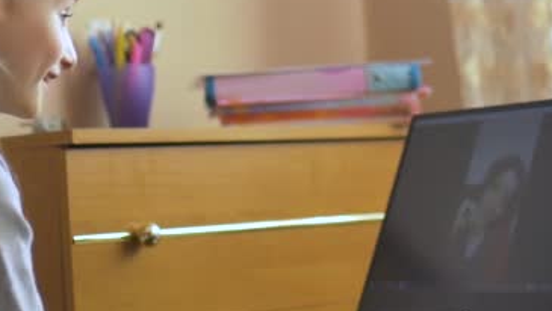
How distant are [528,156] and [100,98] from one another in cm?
101

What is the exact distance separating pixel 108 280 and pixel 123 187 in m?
0.12

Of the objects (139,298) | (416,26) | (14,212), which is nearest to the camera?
(14,212)

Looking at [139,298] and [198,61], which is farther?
[198,61]

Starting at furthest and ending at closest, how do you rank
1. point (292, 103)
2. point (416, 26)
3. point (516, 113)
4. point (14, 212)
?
1. point (416, 26)
2. point (292, 103)
3. point (516, 113)
4. point (14, 212)

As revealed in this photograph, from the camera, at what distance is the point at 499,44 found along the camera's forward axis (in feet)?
6.70

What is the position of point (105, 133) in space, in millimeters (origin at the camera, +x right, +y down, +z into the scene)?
(-225, -29, 1612)

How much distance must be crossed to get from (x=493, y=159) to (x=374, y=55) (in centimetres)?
118

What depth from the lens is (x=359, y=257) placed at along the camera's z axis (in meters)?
1.84

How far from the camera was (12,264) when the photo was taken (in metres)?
1.00

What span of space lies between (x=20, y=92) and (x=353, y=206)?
2.60 ft

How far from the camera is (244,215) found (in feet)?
5.69

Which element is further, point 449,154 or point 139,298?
point 139,298

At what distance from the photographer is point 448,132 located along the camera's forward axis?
4.52 feet

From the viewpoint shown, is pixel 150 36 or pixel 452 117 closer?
pixel 452 117

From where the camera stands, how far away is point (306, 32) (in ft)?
7.79

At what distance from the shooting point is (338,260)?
5.97 feet

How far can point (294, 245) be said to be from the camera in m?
1.78

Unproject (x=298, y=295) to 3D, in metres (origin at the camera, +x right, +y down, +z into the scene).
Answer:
(0.03, 0.20, 1.77)

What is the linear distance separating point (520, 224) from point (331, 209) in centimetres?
62

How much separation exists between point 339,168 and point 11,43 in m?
0.79

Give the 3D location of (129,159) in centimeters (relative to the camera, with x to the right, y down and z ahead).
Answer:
(-20, 1, 164)

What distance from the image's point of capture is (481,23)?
81.3 inches
